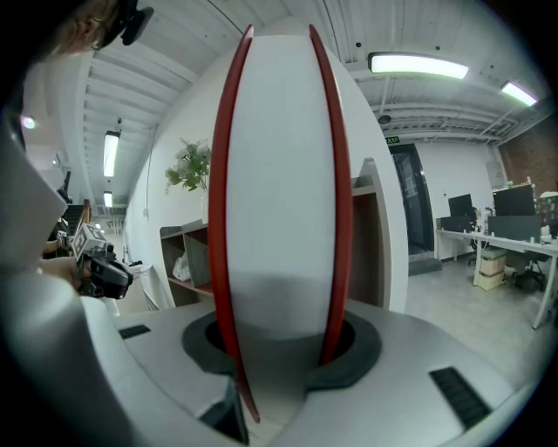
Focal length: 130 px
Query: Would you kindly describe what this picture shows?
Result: A wide-angle view of a bright indoor office or workshop, with a white, red-edged object held upright in front of the camera and shelves, a plant and desks behind it.
Query: I need to know: is the point at 366,282 nearer the camera than the point at 279,175 is? Write 1 for yes and 0 for no.
Result: 0
Query: Compute the depth of the point at 397,262 in camera coordinates. Use centimeters. Roughly is fine. Write numbers in words.
Result: twenty-five centimetres
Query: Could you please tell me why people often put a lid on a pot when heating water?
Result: A lid keeps heat and steam in, so the water boils faster and less energy is used.
Query: Is the point at 382,185 farther from the camera than the point at 303,341, or is it the other way around?
Result: the point at 382,185
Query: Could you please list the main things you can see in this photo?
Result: There is a tall white object with red edges, a leafy plant, wooden shelving, desks with monitors, and ceiling lights.
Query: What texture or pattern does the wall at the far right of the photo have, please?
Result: A brownish brick pattern
